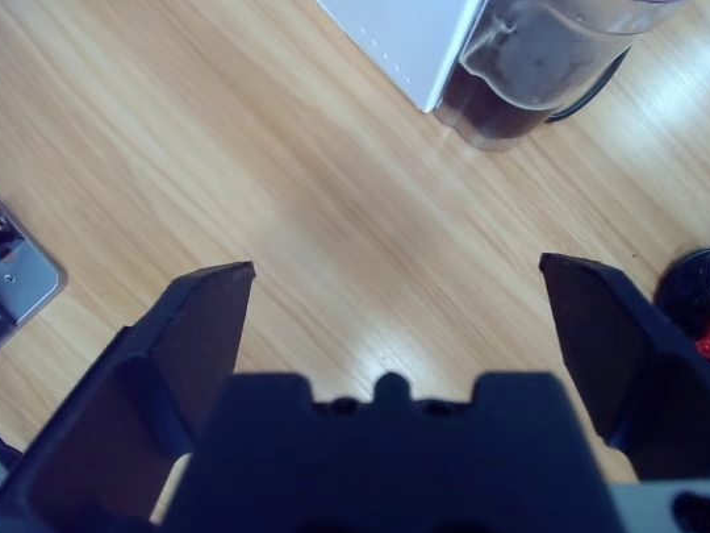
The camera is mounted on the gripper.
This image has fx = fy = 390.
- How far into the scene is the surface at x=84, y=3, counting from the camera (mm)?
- Roughly 313 mm from the viewpoint.
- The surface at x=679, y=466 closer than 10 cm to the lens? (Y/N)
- Y.
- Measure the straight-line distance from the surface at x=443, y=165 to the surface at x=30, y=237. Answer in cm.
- ~30.7 cm
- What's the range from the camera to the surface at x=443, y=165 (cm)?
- The camera is 30.8 cm from the surface at x=443, y=165.
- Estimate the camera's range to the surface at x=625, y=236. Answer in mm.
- Maybe 306 mm.
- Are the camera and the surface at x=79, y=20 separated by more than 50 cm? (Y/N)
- N.
